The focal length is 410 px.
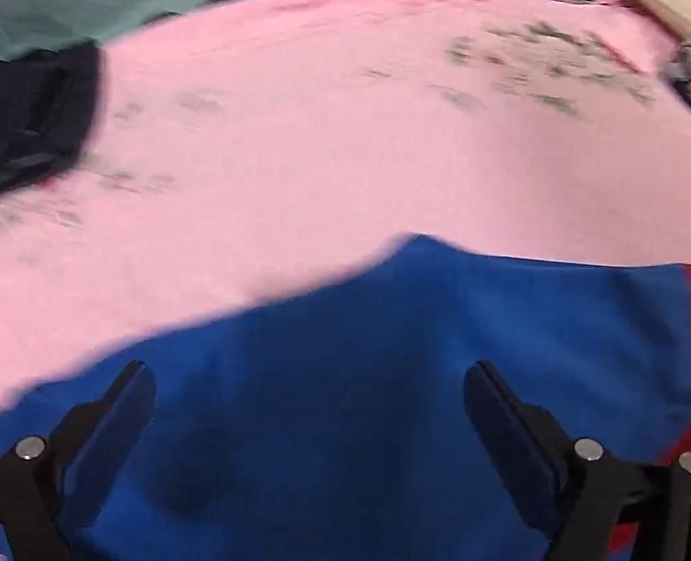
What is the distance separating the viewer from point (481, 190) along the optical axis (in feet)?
0.907

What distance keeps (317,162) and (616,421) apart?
0.835 feet

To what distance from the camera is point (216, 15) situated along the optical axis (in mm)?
390

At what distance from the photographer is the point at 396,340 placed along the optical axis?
0.608ft

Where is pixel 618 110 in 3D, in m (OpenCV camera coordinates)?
(0.301, -0.174, 0.347)

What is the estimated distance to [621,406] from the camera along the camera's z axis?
0.168 m

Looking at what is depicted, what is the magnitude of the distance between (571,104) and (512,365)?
310 mm

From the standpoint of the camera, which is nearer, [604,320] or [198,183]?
[604,320]

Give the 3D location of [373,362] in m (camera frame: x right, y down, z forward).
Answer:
(0.013, 0.036, 0.180)

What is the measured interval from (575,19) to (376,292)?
60.8 centimetres

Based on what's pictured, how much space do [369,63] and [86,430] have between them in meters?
0.391

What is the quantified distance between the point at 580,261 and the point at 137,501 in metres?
0.281

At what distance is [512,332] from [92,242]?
0.270 m

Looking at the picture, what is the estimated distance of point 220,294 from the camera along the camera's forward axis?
0.760ft

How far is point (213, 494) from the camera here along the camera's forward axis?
0.145 m

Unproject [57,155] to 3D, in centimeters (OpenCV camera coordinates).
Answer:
(-24.5, -10.4, 27.8)

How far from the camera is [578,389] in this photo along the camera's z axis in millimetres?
173

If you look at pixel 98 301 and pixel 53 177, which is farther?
pixel 53 177

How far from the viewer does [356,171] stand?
0.939 ft

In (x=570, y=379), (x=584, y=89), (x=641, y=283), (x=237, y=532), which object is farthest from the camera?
(x=584, y=89)

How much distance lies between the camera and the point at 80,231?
25.6 cm

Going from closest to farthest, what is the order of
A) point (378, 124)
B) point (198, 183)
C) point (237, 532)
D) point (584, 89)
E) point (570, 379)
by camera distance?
point (237, 532) < point (570, 379) < point (198, 183) < point (378, 124) < point (584, 89)

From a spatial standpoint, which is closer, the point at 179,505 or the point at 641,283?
the point at 179,505
